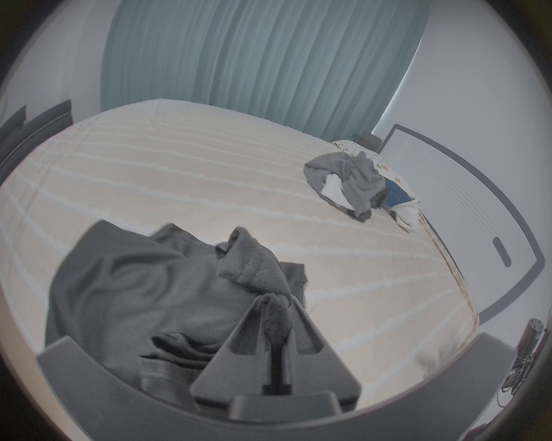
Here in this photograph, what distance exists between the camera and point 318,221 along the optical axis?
1.009 feet

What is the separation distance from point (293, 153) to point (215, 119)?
1.458ft

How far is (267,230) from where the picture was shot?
245 mm

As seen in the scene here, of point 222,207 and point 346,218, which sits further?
point 346,218

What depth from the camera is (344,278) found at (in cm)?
22.6

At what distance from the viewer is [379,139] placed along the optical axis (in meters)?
1.157

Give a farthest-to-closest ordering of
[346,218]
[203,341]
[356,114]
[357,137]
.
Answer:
[357,137], [356,114], [346,218], [203,341]

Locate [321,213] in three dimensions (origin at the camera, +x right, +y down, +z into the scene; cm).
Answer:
(10.6, -1.6, 33.2)

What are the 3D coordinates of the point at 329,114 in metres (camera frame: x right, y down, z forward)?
(0.533, -1.033, 1.225)

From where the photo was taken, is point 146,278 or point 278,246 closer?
point 146,278

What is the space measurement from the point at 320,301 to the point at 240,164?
35.0cm

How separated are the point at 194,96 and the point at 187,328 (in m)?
1.772

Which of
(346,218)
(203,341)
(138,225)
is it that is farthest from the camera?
(346,218)

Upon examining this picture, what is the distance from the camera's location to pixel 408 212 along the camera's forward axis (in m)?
0.432

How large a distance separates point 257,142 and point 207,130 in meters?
0.202

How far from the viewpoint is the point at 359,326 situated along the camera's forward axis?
172 mm

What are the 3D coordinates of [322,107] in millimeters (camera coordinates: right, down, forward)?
(457, -1079, 1182)

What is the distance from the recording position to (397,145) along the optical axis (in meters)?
0.925

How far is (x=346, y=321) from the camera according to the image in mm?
174

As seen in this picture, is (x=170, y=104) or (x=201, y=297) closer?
(x=201, y=297)

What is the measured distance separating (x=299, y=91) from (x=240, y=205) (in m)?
1.442

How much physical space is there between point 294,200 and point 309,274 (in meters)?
0.173

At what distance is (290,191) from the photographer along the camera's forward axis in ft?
1.164
